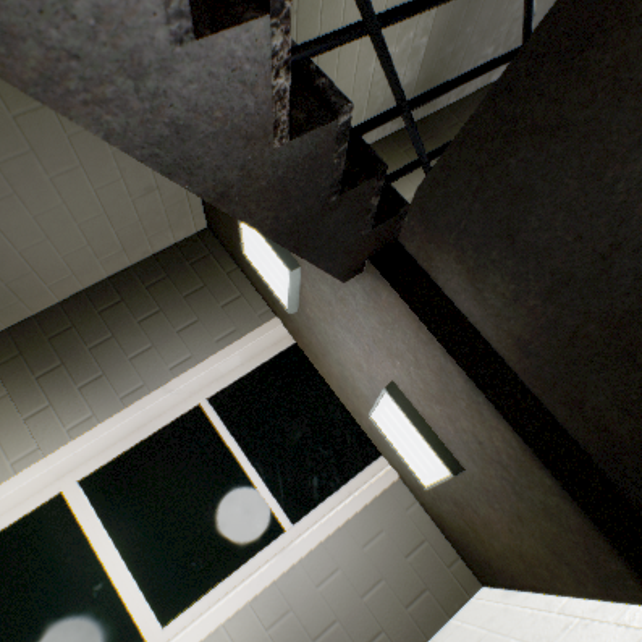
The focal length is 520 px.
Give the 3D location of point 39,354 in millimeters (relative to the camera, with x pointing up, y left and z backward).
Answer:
(-213, 1735, -3375)

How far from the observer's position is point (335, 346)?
9.38 feet

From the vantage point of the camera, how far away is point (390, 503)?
312 cm

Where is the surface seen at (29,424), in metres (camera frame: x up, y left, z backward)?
(-0.61, 1.70, -3.19)

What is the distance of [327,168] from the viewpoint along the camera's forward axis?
1301 millimetres

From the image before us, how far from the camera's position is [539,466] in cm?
170

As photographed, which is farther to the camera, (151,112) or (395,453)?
(395,453)

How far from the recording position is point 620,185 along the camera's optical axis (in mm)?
1319

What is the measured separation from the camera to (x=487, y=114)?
151 centimetres

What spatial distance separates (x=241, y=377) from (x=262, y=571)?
4.07 ft

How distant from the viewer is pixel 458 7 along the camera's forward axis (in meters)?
3.60

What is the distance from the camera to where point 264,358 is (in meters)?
3.63

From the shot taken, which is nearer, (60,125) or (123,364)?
(60,125)

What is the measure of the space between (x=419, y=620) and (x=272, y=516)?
1041 mm

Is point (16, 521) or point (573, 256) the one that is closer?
point (573, 256)

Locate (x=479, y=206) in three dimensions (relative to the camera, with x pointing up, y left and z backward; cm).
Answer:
(36, -50, -159)

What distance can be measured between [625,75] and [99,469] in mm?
3309

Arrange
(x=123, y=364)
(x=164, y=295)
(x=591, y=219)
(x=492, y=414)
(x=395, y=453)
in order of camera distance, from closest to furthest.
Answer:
(x=591, y=219) → (x=492, y=414) → (x=395, y=453) → (x=123, y=364) → (x=164, y=295)

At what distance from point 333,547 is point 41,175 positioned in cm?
253

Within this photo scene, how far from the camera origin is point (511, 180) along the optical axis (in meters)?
1.51

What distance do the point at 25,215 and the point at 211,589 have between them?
2296 mm

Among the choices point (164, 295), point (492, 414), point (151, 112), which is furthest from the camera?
point (164, 295)

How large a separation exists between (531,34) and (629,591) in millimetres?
1753
